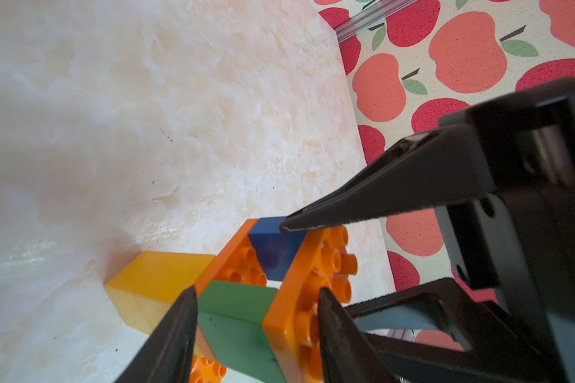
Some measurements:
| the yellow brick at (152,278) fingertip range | 0.081 metres |
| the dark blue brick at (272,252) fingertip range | 0.037 metres |
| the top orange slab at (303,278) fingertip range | 0.019 metres |
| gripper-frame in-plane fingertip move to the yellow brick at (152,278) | left by 0.060 metres; down by 0.039 metres |
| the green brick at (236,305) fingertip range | 0.008 metres |
